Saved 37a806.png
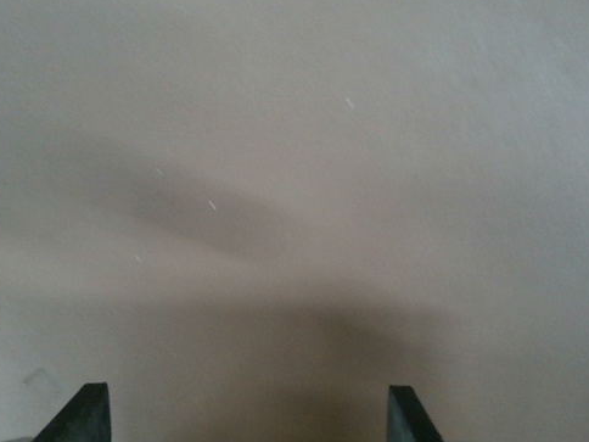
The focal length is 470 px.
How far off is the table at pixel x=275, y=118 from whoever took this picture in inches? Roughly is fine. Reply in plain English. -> Relative to the camera, the table at pixel x=275, y=118 sits at a depth of 10 inches.
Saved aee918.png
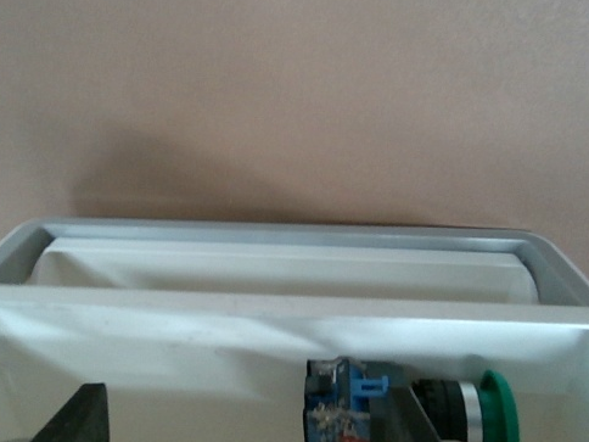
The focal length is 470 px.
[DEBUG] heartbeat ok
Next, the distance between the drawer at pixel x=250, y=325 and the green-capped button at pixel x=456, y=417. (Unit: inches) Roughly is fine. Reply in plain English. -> The Euclidean distance from the drawer at pixel x=250, y=325 to the green-capped button at pixel x=456, y=417 measures 3 inches.
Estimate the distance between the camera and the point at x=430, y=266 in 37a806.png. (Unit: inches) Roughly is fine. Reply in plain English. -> Measured from the camera, the point at x=430, y=266 in 37a806.png is 11 inches away.
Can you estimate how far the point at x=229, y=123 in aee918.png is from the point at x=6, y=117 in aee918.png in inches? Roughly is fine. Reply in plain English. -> The point at x=6, y=117 in aee918.png and the point at x=229, y=123 in aee918.png sit about 5 inches from each other.
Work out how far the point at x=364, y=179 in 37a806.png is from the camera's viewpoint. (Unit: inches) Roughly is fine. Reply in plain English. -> The point at x=364, y=179 in 37a806.png sits 10 inches from the camera.
